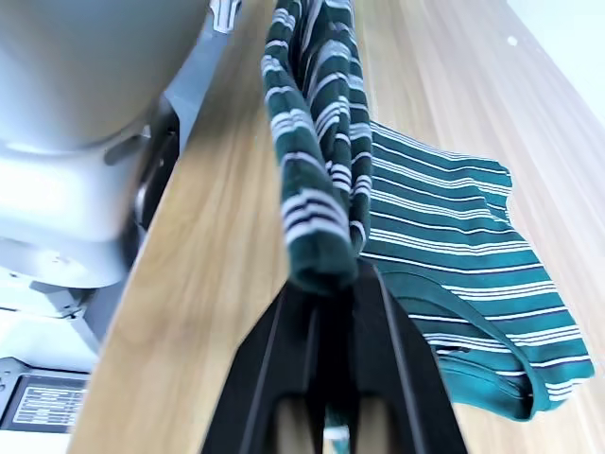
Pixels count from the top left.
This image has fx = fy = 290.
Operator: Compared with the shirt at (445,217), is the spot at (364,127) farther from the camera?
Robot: no
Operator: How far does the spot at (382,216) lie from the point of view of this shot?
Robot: approximately 22.9 cm
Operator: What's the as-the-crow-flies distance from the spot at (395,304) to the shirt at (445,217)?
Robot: approximately 21.7 cm
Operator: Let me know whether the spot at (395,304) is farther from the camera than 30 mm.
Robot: yes
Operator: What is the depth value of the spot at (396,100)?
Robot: approximately 33.2 cm
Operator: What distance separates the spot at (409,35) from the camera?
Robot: approximately 42.4 cm
